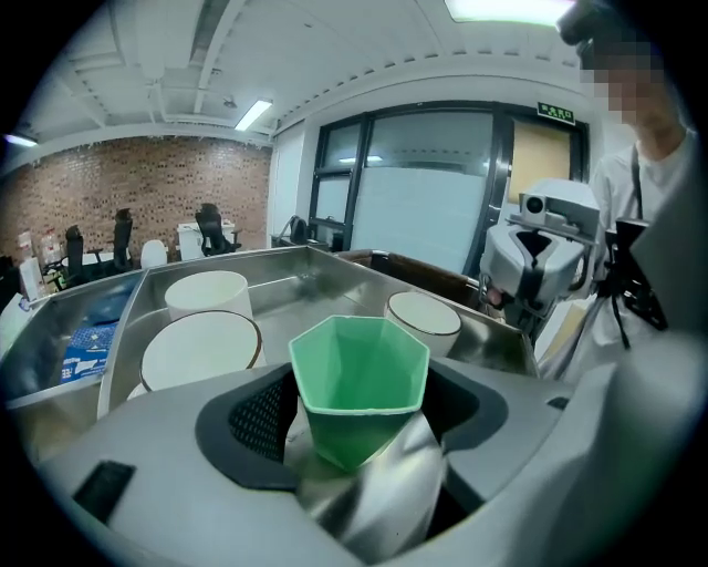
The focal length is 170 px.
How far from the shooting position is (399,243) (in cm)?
197.6

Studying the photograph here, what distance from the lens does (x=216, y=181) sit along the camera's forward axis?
2.37 m

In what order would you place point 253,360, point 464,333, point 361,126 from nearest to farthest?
1. point 253,360
2. point 464,333
3. point 361,126

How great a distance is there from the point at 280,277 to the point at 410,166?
2040 mm

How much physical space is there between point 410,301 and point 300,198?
117.60 inches

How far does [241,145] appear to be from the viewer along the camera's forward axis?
2.41 meters

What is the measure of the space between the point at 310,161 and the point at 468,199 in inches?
97.97

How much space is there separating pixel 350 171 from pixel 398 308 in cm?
254.1

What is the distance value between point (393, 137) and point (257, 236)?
11.032ft

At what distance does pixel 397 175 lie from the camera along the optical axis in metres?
1.80

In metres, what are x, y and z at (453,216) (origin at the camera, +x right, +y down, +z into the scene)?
(0.997, -0.672, 1.522)

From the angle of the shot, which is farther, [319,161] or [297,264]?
[319,161]

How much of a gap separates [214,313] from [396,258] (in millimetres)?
558

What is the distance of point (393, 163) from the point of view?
5.920 feet

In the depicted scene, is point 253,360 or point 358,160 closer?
point 253,360

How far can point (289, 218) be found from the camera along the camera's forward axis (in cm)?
278.6

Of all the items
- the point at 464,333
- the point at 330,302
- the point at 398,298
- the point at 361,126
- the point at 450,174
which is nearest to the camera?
the point at 398,298

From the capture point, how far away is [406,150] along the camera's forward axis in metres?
1.65

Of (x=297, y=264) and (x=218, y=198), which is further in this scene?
(x=218, y=198)

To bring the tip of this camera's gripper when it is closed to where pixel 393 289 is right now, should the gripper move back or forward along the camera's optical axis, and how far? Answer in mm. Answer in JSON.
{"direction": "forward", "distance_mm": 155}

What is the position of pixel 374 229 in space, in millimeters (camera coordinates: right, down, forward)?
(243, -693, 2170)

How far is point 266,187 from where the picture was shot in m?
3.19

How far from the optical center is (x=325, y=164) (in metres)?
2.55

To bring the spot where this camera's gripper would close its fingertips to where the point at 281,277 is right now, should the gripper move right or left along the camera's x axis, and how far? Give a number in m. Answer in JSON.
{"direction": "left", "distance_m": 0.178}

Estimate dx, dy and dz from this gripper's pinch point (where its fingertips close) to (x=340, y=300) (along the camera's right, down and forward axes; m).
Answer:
(-0.042, -0.014, 0.235)

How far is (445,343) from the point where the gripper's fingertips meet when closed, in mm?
73

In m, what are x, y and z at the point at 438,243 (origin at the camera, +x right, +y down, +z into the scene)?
(0.890, -0.417, 1.678)
